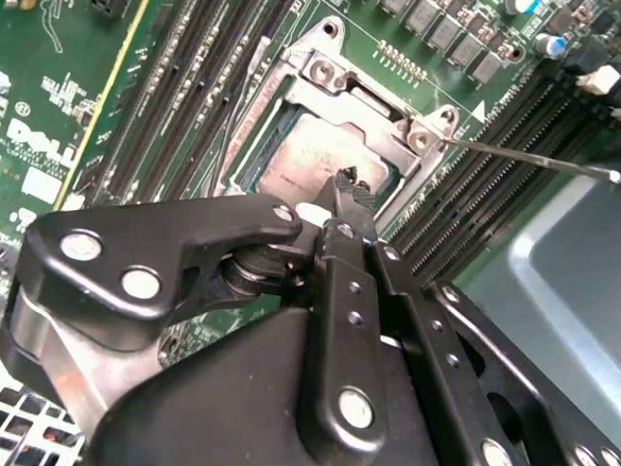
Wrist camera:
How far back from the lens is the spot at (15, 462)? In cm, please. 21.6 centimetres
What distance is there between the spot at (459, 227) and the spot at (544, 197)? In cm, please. 3.9 centimetres
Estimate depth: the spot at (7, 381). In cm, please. 24.0 centimetres
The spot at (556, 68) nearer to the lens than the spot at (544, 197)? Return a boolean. true
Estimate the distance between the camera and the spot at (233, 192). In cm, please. 17.2 centimetres
